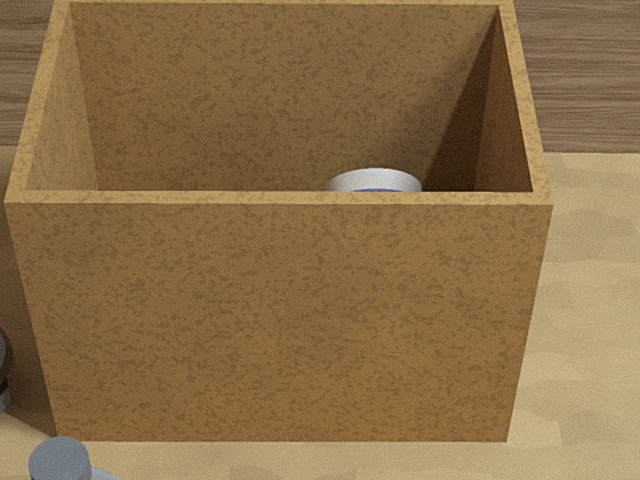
<question>point (x=174, y=326) further than 15 inches from cam
Write 1 for yes and 0 for no.</question>
<answer>1</answer>
<question>point (x=87, y=145) further than 24 inches from cam
Write 1 for yes and 0 for no.</question>
<answer>1</answer>
<question>point (x=9, y=133) further than 60 inches from cam
Write 1 for yes and 0 for no.</question>
<answer>1</answer>
<question>point (x=245, y=143) further than 46 inches from cam
Write 1 for yes and 0 for no.</question>
<answer>0</answer>
<question>point (x=462, y=437) further than 50 inches from cam
Write 1 for yes and 0 for no.</question>
<answer>0</answer>
<question>point (x=543, y=346) further than 19 inches from cam
Write 1 for yes and 0 for no.</question>
<answer>1</answer>
<question>Measure point (x=462, y=437) to point (x=9, y=133), straight line. Use inches.</question>
<answer>54.6</answer>
<question>Give me the range from the camera to point (x=453, y=74). Use inches.</question>
<answer>33.7</answer>
